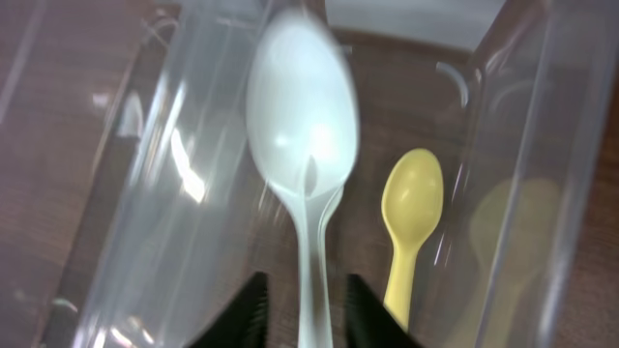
Tell me the distance from the camera to the spot at pixel (145, 249). No need to be exact. Use a full sentence.
The picture puts the spot at pixel (145, 249) at a depth of 219 mm.

Tell me the distance from the camera to the spot at pixel (553, 20). No need to be exact. Use a full sentence.
The picture puts the spot at pixel (553, 20) at a depth of 188 mm.

Tell me the distance from the camera to the spot at pixel (379, 131). No need to be exact. Use a full sentence.
The picture puts the spot at pixel (379, 131) at a depth of 199 mm.

Tell me the distance from the camera to the spot at pixel (209, 144). No need to be exact. Use a full sentence.
The picture puts the spot at pixel (209, 144) at a depth of 220 mm.

Tell me the distance from the camera to the spot at pixel (288, 328). No need to be exact. Use a full sentence.
The picture puts the spot at pixel (288, 328) at a depth of 193 mm.

Tell me the distance from the camera to the spot at pixel (412, 39). No need to be exact. Use a full sentence.
The picture puts the spot at pixel (412, 39) at a depth of 192 mm.

